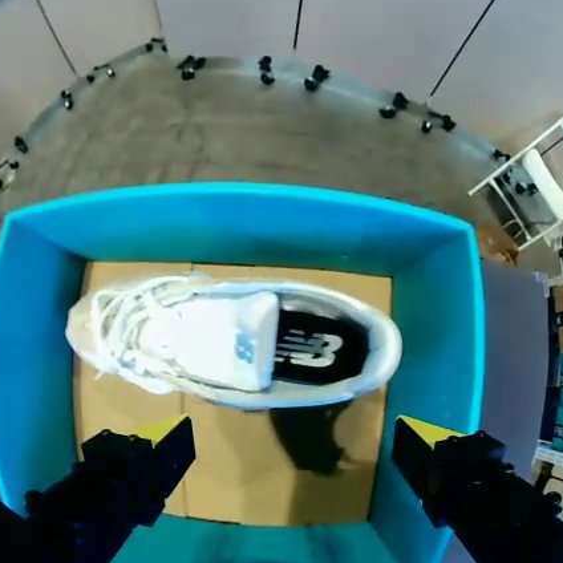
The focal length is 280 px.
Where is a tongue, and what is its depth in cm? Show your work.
Location: (225, 336)
Opposite edges: (208, 298), (208, 383)
Size in pixels = 383 - 298 = 85 px
Real size ≈ 5.7 cm
Distance = focal length · real size / size in pixels = 280 · 5.7 / 85 = 18.8 cm
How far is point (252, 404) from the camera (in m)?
0.173
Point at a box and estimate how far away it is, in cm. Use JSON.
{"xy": [300, 237], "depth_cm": 20.6}
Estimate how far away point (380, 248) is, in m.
0.215
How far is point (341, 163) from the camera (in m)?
1.163
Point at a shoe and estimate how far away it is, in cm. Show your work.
Location: (251, 344)
Opposite edges: (229, 404), (238, 279)
Size in pixels = √((238 - 229)² + (404 - 279)²) = 125 px
Real size ≈ 8.1 cm
Distance = focal length · real size / size in pixels = 280 · 8.1 / 125 = 18.1 cm
